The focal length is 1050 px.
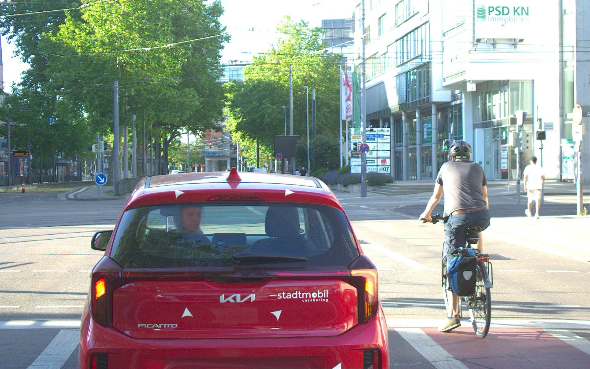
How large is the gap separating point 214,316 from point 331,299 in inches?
22.8

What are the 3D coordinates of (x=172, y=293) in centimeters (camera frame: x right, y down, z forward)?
(-58, 53, 504)

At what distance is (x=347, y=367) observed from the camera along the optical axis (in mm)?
5143

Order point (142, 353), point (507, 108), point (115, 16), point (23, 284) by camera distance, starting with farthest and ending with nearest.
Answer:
point (507, 108) > point (115, 16) > point (23, 284) > point (142, 353)

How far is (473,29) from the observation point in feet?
216

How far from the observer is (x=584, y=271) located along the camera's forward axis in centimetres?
1629

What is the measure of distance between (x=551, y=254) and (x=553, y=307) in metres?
7.86

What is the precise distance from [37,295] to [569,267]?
863 centimetres

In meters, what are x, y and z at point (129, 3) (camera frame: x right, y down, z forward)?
(-9.65, -10.39, 62.07)

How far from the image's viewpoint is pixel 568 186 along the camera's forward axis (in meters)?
60.9

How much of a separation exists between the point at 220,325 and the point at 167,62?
2325 inches

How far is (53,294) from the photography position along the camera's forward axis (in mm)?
12584

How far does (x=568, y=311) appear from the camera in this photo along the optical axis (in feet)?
38.0

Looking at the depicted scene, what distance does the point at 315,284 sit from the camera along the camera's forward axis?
5114mm

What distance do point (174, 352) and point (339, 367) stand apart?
0.81 m

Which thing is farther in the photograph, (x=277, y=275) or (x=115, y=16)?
(x=115, y=16)

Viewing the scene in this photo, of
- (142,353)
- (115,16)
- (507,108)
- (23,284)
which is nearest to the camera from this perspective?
(142,353)

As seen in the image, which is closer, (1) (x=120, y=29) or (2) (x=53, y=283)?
(2) (x=53, y=283)

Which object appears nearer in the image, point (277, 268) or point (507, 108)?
point (277, 268)

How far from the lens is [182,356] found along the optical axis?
5062 mm

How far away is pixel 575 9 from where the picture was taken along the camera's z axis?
63.8 meters

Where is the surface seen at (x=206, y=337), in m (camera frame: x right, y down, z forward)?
(-0.42, 0.75, 5.11)

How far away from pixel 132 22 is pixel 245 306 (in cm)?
5885
